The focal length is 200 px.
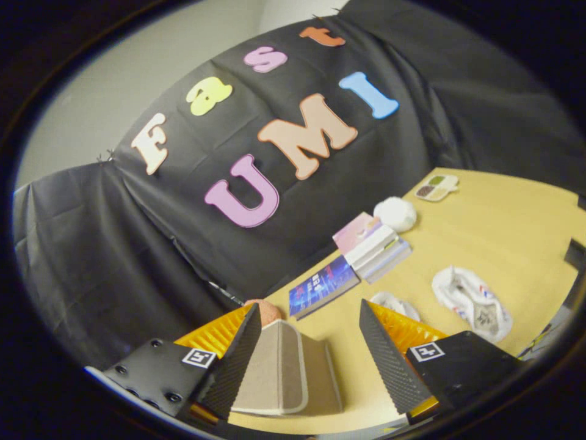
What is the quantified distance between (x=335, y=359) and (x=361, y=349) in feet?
0.231

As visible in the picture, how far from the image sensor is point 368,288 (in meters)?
0.532

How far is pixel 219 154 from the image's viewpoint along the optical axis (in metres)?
0.858

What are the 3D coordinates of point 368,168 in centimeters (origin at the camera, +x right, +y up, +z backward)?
(34.7, 27.9, -85.5)

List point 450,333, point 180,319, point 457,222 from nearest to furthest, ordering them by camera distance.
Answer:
point 450,333
point 457,222
point 180,319

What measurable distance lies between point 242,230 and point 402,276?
73.8cm

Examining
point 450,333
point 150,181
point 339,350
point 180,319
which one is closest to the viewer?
point 450,333

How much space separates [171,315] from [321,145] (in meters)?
1.133

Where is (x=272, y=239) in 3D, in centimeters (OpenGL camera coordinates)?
(-10.0, -10.9, -96.4)

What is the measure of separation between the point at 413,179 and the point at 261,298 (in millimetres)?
1091

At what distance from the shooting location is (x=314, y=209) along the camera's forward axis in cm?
92.0

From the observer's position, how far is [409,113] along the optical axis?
758 millimetres

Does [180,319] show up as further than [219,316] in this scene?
No

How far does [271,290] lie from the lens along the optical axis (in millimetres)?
1027

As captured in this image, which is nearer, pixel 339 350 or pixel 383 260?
pixel 339 350

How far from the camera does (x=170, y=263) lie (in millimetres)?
878

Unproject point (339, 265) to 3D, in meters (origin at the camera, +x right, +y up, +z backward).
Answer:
(0.164, -0.188, -0.689)

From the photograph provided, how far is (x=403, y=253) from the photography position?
0.524m

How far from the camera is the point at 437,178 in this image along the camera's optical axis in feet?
2.384

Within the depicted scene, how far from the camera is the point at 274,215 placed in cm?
93.2

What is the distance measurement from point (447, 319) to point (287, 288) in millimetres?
697

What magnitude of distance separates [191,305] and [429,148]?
4.993ft

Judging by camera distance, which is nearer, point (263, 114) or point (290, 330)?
point (290, 330)
